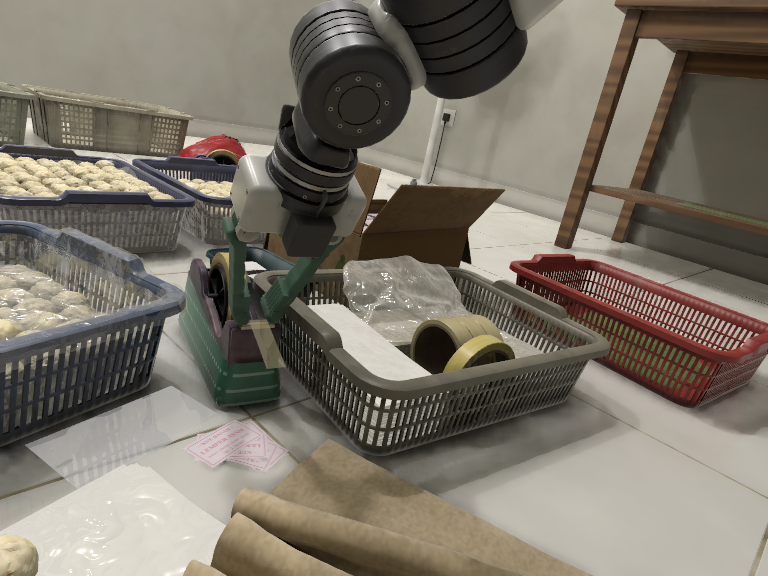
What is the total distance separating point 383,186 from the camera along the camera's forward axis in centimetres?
230.8

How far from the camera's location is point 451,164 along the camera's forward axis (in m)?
2.72

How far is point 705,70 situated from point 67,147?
222.0cm

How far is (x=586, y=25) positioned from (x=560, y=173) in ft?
2.02

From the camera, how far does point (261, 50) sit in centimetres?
279.0

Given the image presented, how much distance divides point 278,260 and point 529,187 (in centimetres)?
188.3

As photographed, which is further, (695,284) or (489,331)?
(695,284)

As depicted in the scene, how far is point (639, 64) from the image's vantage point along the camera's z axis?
204.7 cm

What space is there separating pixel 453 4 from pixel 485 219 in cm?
173.7

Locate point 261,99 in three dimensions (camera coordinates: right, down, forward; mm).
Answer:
(-693, -1067, 2894)

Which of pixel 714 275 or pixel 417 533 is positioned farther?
pixel 714 275

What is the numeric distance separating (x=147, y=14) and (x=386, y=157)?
1.38 meters

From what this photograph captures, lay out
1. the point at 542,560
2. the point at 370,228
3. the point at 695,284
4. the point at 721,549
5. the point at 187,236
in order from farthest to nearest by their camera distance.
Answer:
the point at 695,284 > the point at 187,236 > the point at 370,228 > the point at 721,549 > the point at 542,560

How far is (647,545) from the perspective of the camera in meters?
0.45

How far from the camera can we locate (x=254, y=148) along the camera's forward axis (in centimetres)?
272.9

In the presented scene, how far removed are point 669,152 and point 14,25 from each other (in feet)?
8.66

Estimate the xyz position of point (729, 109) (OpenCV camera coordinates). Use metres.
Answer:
(1.255, -0.648, 1.857)

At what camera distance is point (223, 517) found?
0.39m

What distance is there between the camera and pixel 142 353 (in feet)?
1.63

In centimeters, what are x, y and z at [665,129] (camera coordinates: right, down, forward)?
(108.6, -61.1, 197.2)

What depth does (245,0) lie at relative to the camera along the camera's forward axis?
8.642 ft

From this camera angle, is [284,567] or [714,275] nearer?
[284,567]

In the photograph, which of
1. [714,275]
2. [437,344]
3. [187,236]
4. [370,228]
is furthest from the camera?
[714,275]
